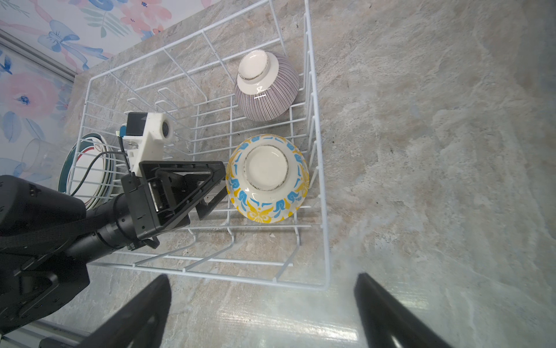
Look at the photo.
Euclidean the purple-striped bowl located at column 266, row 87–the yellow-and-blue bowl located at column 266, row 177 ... 13.5 centimeters
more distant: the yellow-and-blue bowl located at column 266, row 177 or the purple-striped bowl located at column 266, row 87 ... the purple-striped bowl
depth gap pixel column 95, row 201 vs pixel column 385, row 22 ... 13.4 centimeters
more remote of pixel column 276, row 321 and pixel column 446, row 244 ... pixel column 276, row 321
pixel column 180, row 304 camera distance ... 34.4 centimeters
